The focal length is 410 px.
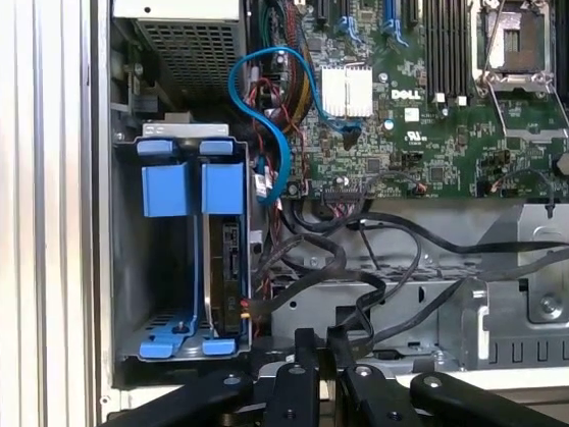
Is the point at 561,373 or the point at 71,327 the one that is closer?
the point at 561,373

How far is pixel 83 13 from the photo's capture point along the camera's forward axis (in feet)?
1.175

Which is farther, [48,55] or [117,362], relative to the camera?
[48,55]

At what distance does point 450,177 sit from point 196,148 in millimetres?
247

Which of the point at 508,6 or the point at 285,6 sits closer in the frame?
the point at 285,6

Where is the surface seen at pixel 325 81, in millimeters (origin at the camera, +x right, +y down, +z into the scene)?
(35, -113, 347)

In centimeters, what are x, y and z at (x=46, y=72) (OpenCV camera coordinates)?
(-20.8, -12.3, 35.3)

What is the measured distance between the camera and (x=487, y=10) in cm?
36.4

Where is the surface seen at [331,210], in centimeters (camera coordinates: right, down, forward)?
(4.1, -0.2, 34.9)

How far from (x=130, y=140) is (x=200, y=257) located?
77mm

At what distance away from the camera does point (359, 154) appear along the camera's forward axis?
1.167 ft

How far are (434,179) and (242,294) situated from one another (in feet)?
0.745

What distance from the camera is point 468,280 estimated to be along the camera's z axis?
0.232m

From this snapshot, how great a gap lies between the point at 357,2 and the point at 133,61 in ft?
0.728

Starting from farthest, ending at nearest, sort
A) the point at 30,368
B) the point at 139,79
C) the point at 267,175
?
the point at 30,368, the point at 267,175, the point at 139,79

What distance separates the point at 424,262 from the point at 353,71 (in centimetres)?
18.2

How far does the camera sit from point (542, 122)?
1.217 feet

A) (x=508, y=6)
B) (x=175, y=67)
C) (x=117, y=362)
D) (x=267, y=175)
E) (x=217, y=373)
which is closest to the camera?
(x=217, y=373)

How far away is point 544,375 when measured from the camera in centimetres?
20.8

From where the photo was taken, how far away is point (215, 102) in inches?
13.25

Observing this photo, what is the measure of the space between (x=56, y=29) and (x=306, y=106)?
9.44 inches

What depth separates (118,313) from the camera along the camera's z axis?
21.4 cm

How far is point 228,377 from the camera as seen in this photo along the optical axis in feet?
0.338
